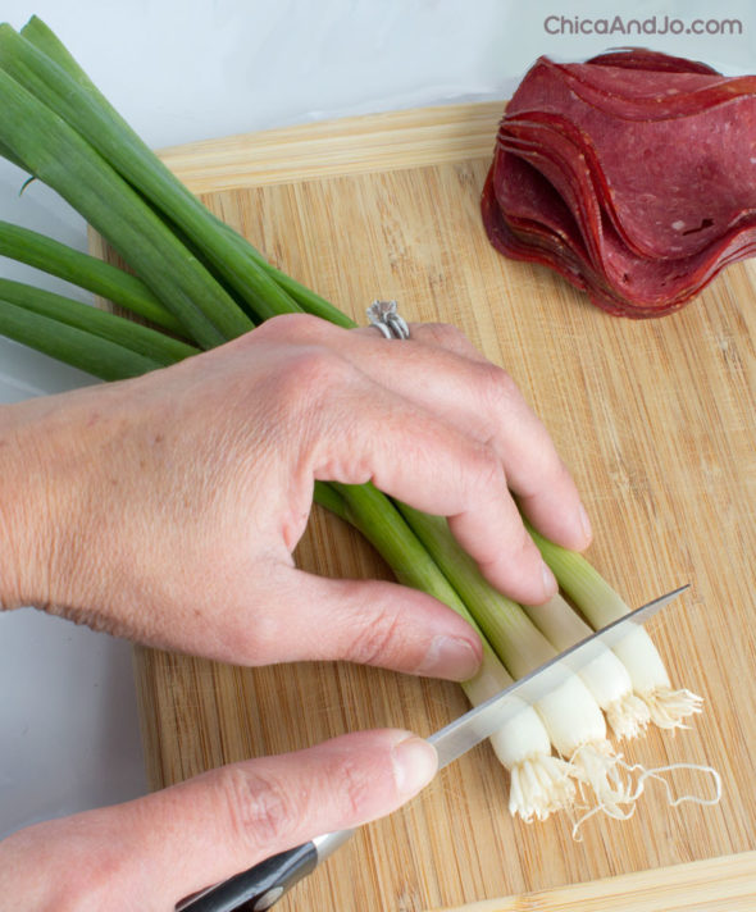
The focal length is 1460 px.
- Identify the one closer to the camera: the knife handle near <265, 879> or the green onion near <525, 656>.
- The knife handle is closer.
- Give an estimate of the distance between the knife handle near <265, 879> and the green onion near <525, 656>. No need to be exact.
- Somewhere around 4 inches.
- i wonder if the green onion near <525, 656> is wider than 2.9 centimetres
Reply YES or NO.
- NO
